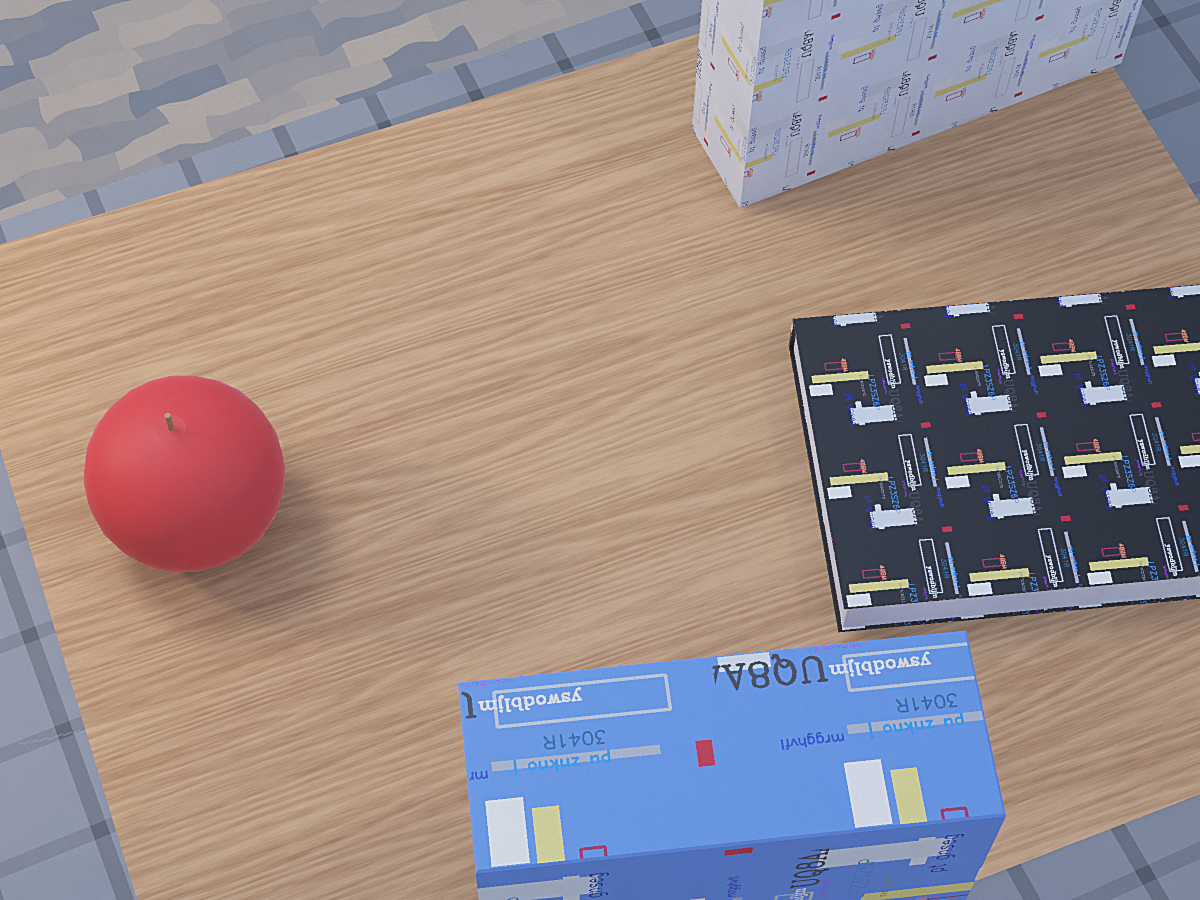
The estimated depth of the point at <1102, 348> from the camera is 100.6 centimeters.
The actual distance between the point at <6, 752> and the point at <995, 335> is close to 45.9 centimeters.
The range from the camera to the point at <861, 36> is 99.4 centimeters.
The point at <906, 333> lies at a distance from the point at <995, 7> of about 15.3 centimeters.
